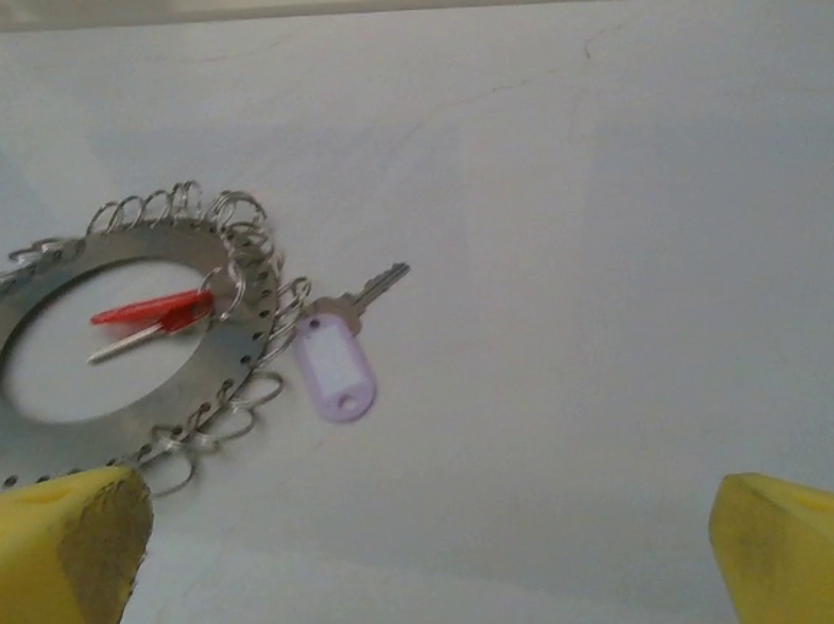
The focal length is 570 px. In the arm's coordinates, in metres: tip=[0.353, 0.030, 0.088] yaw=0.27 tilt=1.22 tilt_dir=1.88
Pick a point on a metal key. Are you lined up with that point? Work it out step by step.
Metal key: at (351, 304)
Spot straight below the gripper: (457, 616)
Gap right in the image ≈ -0.038 m
Gap up in the image ≈ 0.112 m
Image right, in the arm's axes = (cos(yaw), sin(yaw)) = (cos(0.27), sin(0.27)) = (0.964, 0.267)
Image up, in the arm's axes = (-sin(yaw), cos(yaw)) = (-0.267, 0.964)
Move = gap right × image right + gap up × image up = -0.038 × (0.964, 0.267) + 0.112 × (-0.267, 0.964) = (-0.067, 0.098) m
Target = tip + move = (0.353, 0.030) + (-0.067, 0.098) = (0.286, 0.128) m
Length of the move = √((-0.067)² + 0.098²) = 0.119 m
Lined up (within 0.02 m)? 0.119 ≥ 0.02, so no
